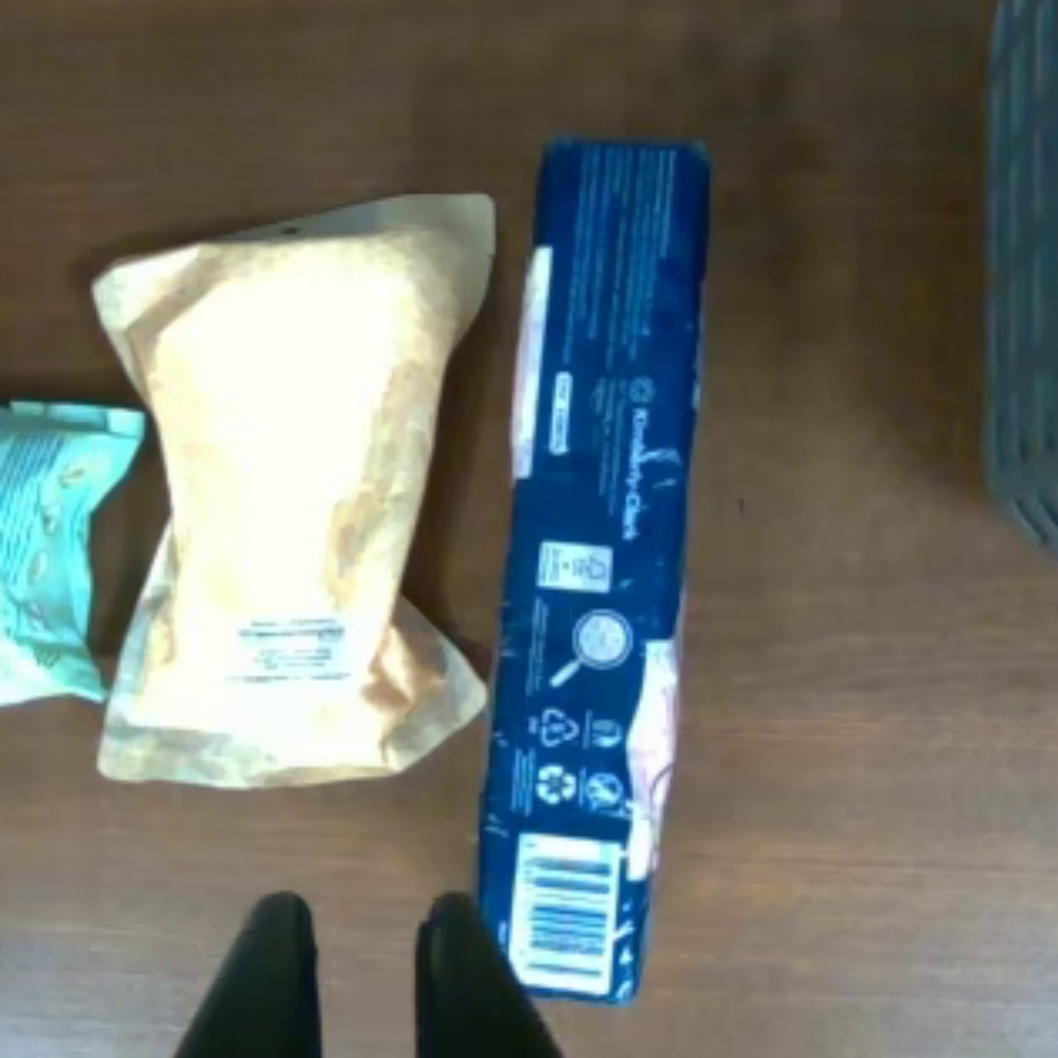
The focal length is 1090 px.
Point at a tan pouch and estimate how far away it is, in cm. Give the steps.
Position in the image: (289, 326)
Edges: (294, 223), (298, 782)
Span in the image = √((298 − 294)² + (782 − 223)²) = 559 px
Physical span ≈ 21.0 cm
Distance from the camera = focal length × physical span ÷ span in the image = 1090 × 21.0 ÷ 559 = 40.9 cm
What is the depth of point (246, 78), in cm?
44.1
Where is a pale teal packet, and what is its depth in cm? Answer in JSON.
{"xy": [51, 450], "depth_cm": 40.9}
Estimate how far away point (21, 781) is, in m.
0.435
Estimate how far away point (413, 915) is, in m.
0.408
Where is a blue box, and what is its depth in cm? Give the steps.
Position in the image: (607, 353)
Edges: (561, 995), (627, 144)
Span in the image = √((627 − 561)² + (995 − 144)²) = 854 px
Physical span ≈ 26.3 cm
Distance from the camera = focal length × physical span ÷ span in the image = 1090 × 26.3 ÷ 854 = 33.6 cm
